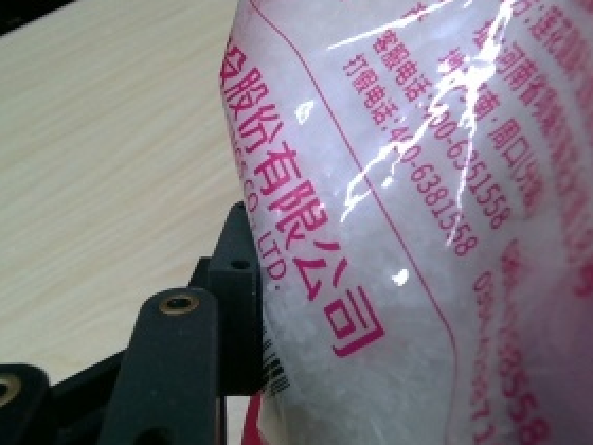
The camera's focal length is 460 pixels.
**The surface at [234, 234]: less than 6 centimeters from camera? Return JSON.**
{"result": false}

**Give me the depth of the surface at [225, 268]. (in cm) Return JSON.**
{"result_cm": 8.3}

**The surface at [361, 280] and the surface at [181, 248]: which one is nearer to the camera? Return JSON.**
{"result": "surface at [361, 280]"}

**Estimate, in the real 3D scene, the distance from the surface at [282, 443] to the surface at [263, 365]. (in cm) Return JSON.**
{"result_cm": 1.3}

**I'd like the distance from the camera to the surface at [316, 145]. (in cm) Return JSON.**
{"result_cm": 8.4}

